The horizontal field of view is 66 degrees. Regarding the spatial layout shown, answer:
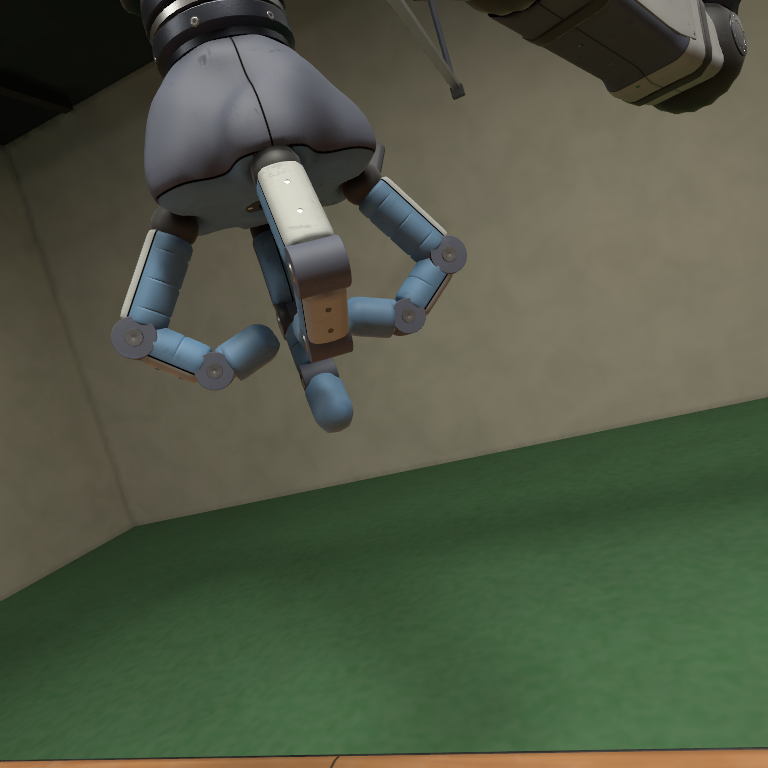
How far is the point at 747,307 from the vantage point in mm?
4192

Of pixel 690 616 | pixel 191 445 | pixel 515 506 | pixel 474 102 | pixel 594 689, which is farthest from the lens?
pixel 191 445

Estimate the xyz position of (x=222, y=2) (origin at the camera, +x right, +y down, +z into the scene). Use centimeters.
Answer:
(-6.1, -14.5, 22.4)

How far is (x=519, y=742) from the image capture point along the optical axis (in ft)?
5.524

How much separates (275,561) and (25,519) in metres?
2.907

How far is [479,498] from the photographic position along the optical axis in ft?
12.851

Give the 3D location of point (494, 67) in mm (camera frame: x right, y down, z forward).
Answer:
(835, -2391, 4450)

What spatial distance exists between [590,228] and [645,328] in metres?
0.858

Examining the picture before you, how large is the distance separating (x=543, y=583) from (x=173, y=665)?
178.3 cm

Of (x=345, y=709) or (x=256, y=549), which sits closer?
(x=345, y=709)

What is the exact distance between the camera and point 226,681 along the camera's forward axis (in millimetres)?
2517

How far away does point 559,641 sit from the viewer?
2.100 m

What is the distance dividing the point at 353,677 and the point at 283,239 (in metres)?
2.381

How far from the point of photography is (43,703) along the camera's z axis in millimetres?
2825

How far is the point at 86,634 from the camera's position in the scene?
3575 mm

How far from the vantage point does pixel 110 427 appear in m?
6.285

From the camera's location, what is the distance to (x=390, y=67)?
4.696m

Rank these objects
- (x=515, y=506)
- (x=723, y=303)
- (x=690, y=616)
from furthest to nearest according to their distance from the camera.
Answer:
(x=723, y=303) → (x=515, y=506) → (x=690, y=616)

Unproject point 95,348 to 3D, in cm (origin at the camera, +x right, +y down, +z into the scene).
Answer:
(-301.7, -37.1, 616.3)

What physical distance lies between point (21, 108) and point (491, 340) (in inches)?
190.90

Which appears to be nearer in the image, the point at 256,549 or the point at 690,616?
the point at 690,616

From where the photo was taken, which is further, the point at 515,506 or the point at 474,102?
the point at 474,102

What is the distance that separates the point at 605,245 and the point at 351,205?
6.815 ft
